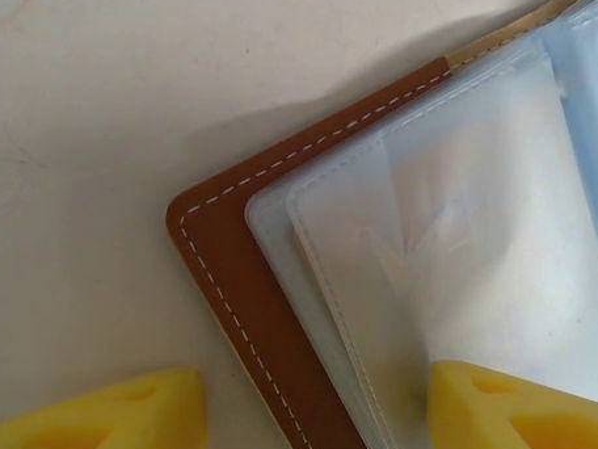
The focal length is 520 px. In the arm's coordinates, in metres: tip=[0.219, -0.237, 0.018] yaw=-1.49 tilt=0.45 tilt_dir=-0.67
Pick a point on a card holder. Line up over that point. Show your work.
Card holder: at (265, 328)
Where the gripper would land: (312, 387)
Gap right in the picture ≈ -0.008 m
Gap up in the picture ≈ 0.013 m
Picture right, in the arm's axes = (cos(yaw), sin(yaw)) = (cos(-1.49), sin(-1.49)) = (0.081, -0.997)
Picture up, in the arm's axes = (-sin(yaw), cos(yaw)) = (0.997, 0.081)
Move = gap right * picture right + gap up * picture up = -0.008 * (0.081, -0.997) + 0.013 * (0.997, 0.081) = (0.012, 0.009) m
Goal = tip + move = (0.219, -0.237) + (0.012, 0.009) = (0.231, -0.228) m
Distance to move = sqrt(0.012^2 + 0.009^2) = 0.015 m
Lined up before the move (within 0.02 m)? 0.015 < 0.02, so yes
